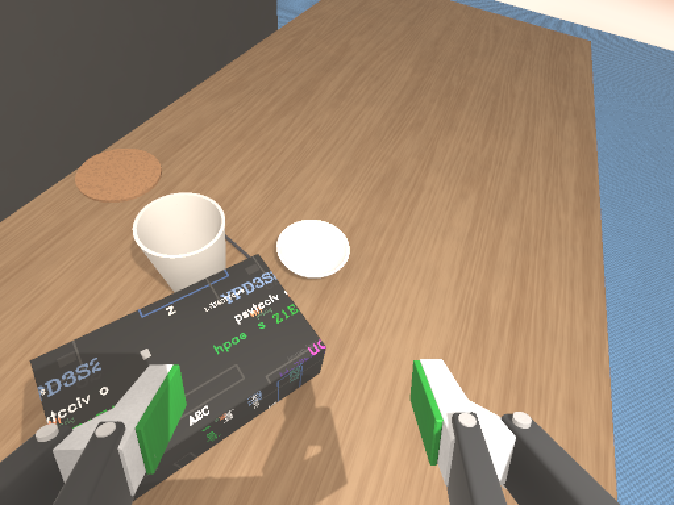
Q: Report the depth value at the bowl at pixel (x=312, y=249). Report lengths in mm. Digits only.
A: 424
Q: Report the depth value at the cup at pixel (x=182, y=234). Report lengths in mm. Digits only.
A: 357
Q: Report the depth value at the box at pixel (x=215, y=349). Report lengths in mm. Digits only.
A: 279
